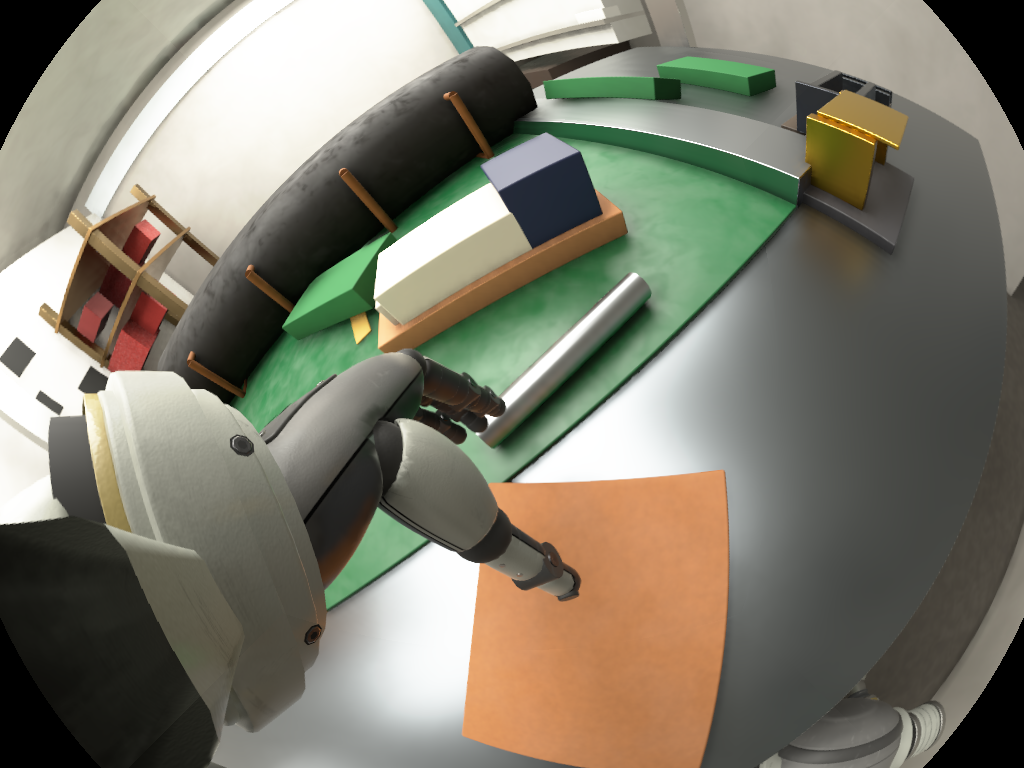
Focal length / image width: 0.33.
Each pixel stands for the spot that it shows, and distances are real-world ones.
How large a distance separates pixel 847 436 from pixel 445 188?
719mm

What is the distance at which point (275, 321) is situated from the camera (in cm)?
59.4

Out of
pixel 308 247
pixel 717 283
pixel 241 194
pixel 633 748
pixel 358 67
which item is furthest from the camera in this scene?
pixel 241 194

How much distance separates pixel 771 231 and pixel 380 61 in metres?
3.092

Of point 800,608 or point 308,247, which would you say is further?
point 308,247

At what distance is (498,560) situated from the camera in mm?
91

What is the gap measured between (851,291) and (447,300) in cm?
40.1

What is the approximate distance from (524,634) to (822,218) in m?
0.469

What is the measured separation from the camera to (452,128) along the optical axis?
1.713 ft

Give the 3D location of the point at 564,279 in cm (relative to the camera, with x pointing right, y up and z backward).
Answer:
(5.2, 10.4, -32.5)

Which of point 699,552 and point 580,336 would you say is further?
point 580,336

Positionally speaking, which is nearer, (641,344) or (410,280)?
(641,344)

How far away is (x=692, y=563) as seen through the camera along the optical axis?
0.503 ft

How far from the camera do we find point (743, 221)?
26.1 centimetres

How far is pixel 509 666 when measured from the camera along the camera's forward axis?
0.536ft

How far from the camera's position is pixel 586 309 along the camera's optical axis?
11.61 inches

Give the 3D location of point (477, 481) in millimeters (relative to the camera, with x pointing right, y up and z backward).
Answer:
(-9, -25, -84)

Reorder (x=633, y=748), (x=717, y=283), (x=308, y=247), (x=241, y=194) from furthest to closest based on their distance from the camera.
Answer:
1. (x=241, y=194)
2. (x=308, y=247)
3. (x=717, y=283)
4. (x=633, y=748)

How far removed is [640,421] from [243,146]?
315.7 cm

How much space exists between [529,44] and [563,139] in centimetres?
191.1

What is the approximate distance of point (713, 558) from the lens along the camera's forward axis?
149 millimetres

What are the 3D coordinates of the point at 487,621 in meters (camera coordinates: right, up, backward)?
(-0.016, -0.156, -0.185)

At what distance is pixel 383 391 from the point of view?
83 mm
